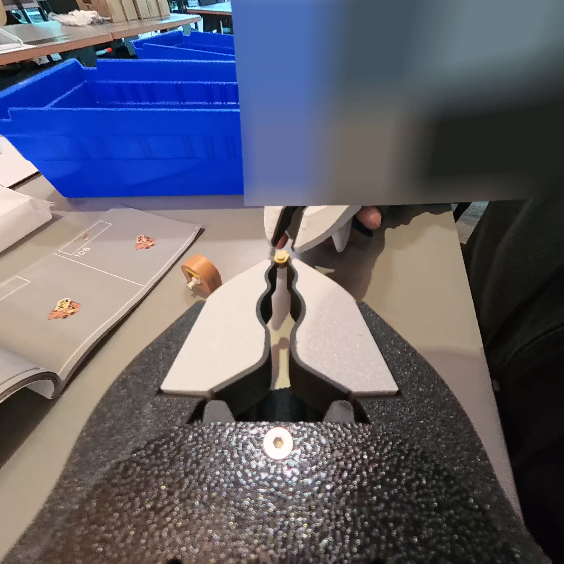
What's the distance to the grey table at pixel <412, 305> from the camera position in inches? Just the number. 8.7
From the camera, how far is the open grey instruction booklet at pixel <91, 290> in inches? Just the number. 8.5
Estimate the distance that separates the yellow insert at pixel <190, 272> and the grey table at pixel <412, 305>. In inches, please. Just the number. 8.1
Farther one, the yellow insert at pixel <190, 272> or the point at <471, 463>? yellow insert at pixel <190, 272>
In this photo, does the point at <50, 14> lie less than 30in from the point the shot was taken from? Reply YES or NO. NO
